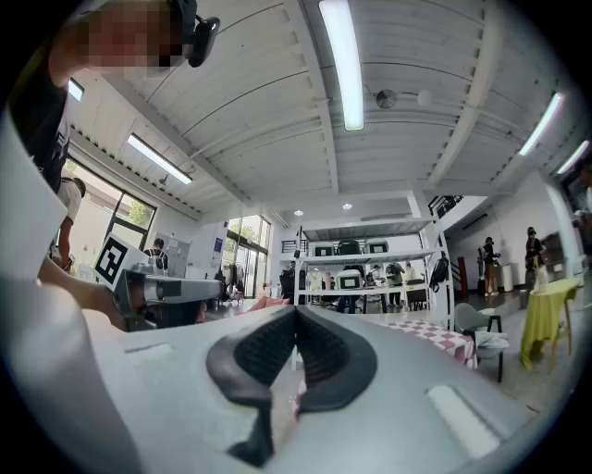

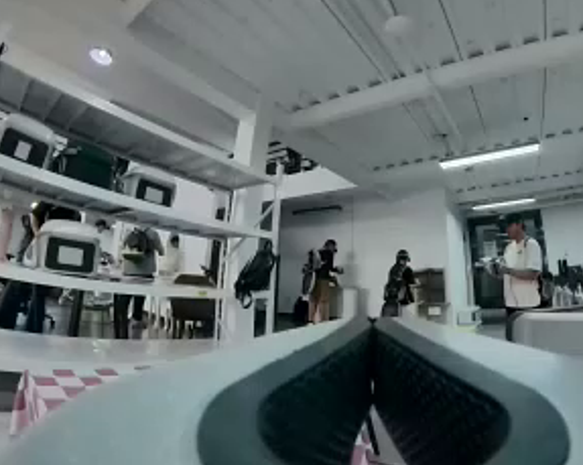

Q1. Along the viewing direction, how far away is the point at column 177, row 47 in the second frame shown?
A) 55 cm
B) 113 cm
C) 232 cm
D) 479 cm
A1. C) 232 cm

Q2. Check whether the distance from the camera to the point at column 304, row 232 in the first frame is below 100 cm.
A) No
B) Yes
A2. A) No

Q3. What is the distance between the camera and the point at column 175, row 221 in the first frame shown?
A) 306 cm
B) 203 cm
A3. A) 306 cm

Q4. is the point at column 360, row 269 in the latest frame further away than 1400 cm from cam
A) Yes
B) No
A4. B) No

